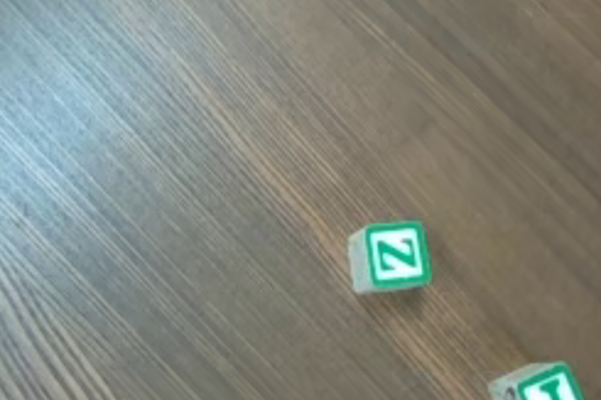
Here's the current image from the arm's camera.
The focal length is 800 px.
If only the left half of the picture were blacked out, would the green-faced wooden cube @ [391, 258] be mostly blacked out too?
no

In a list sorted by decreasing x-coordinate, would an object exactly at the image centre come before or after the green-faced wooden cube @ [391, 258]?
after

